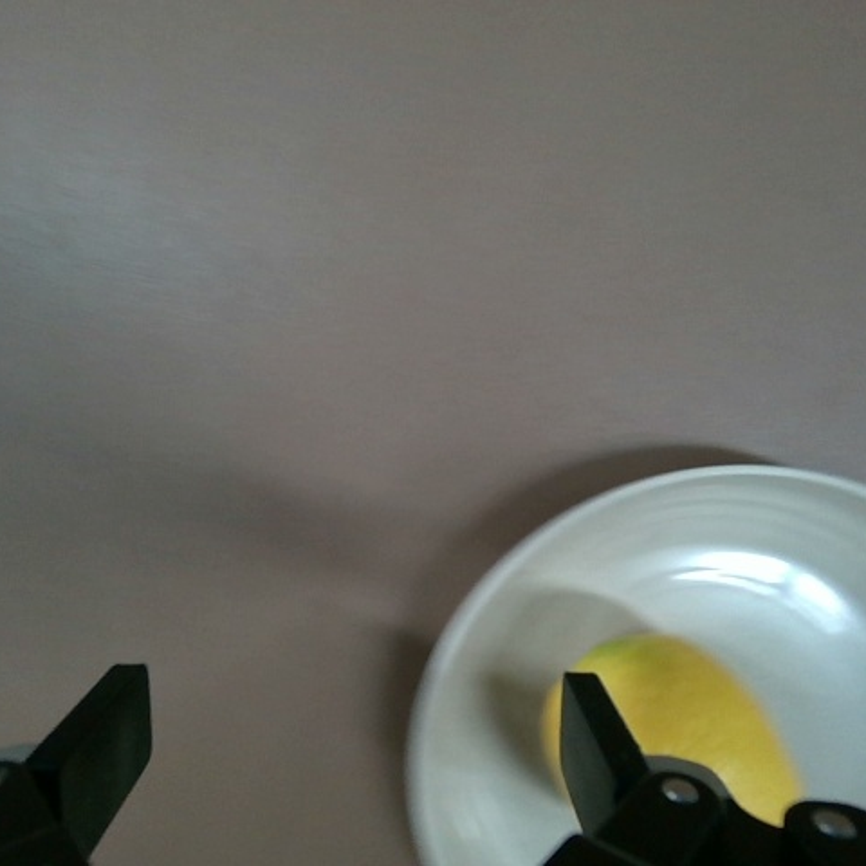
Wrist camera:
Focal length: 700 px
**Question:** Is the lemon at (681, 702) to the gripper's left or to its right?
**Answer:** right

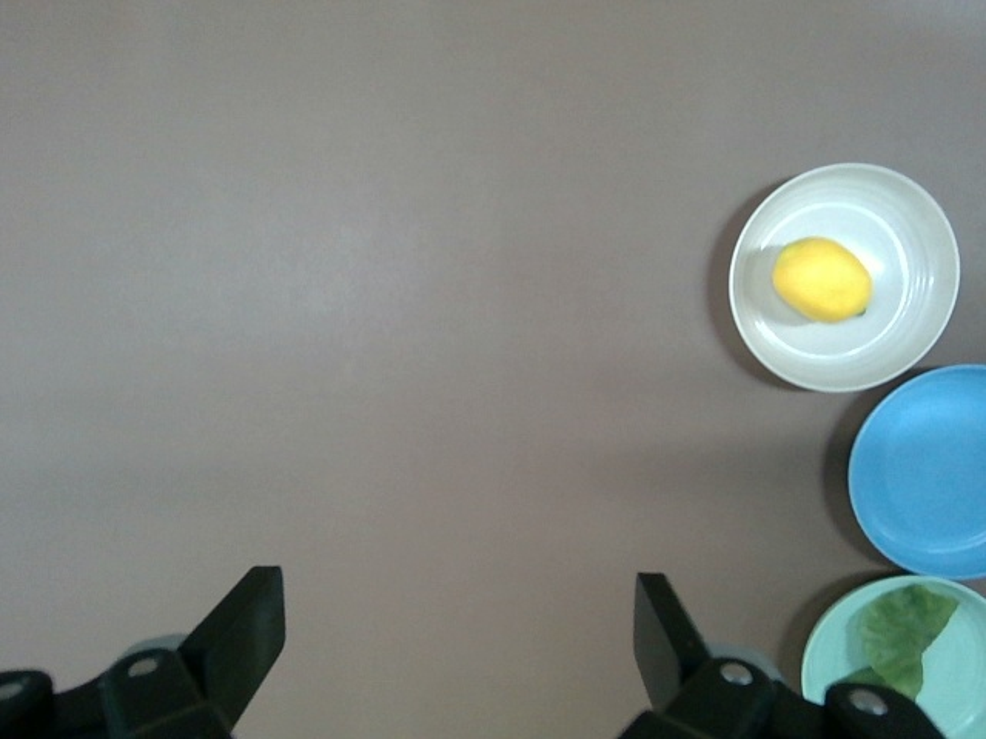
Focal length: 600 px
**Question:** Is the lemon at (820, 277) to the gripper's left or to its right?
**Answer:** right

